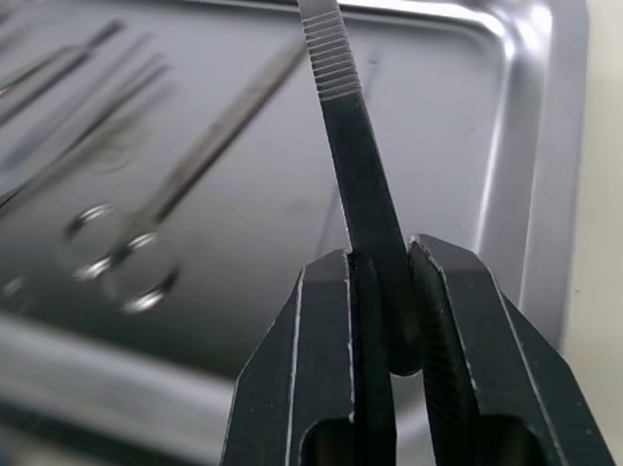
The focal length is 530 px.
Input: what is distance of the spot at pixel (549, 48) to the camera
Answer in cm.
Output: Approximately 17.3 cm
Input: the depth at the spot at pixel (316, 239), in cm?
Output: Approximately 16.8 cm
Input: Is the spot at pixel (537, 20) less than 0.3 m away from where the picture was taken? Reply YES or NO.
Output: YES
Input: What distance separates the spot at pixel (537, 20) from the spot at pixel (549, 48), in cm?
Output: Approximately 1.8 cm
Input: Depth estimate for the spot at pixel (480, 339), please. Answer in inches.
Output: Approximately 2.5 in
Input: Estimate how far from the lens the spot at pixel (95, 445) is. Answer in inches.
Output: Approximately 5.3 in
